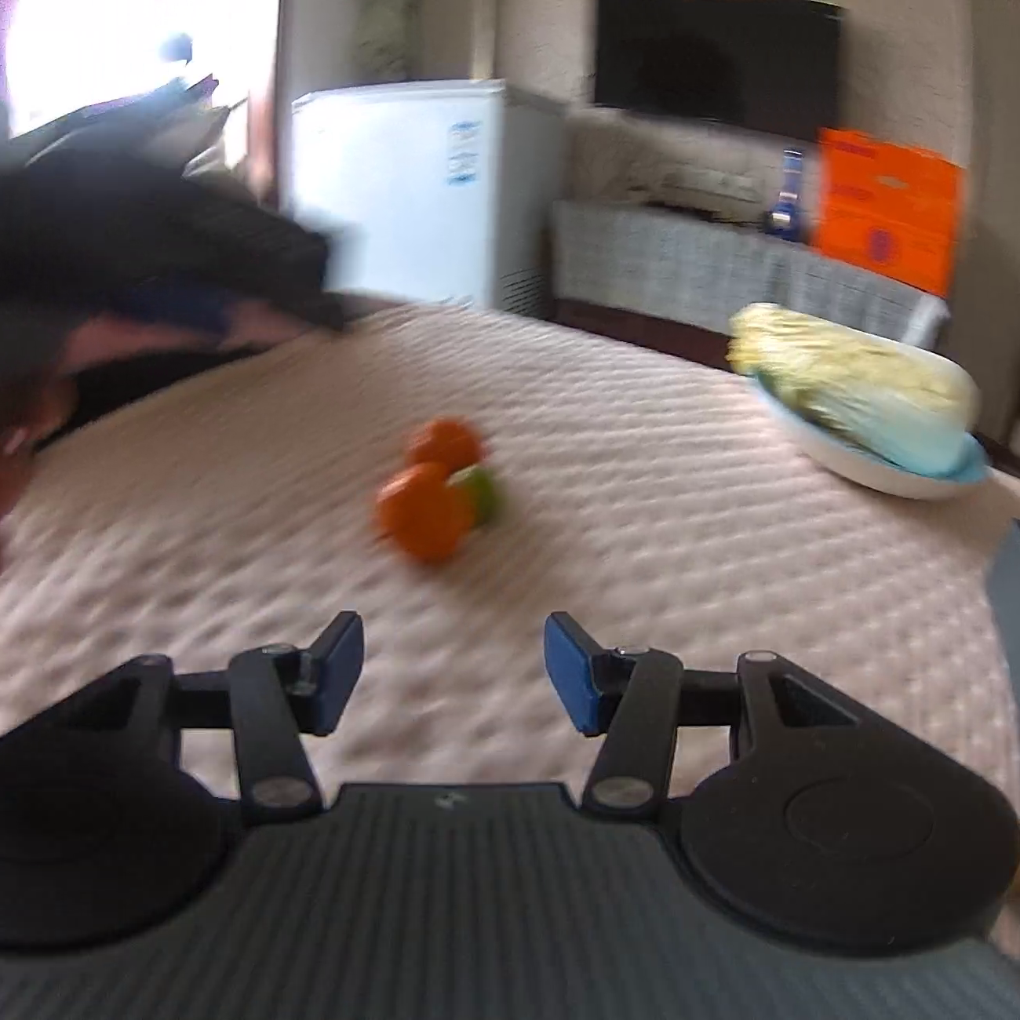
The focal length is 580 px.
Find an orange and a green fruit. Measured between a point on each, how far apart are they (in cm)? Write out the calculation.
Orange: pixel (446, 440), depth ≈ 28.0 cm
Green fruit: pixel (472, 479), depth ≈ 26.1 cm
Difference across the image ≈ 2.3 cm
Depth difference = 28.0 − 26.1 = 1.9 cm
Distance = √(difference across the image² + depth difference²) = √(2.3² + 1.9²) = 3.0 cm
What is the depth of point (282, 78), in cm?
182.0
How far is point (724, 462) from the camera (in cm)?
33.0
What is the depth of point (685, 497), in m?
0.295
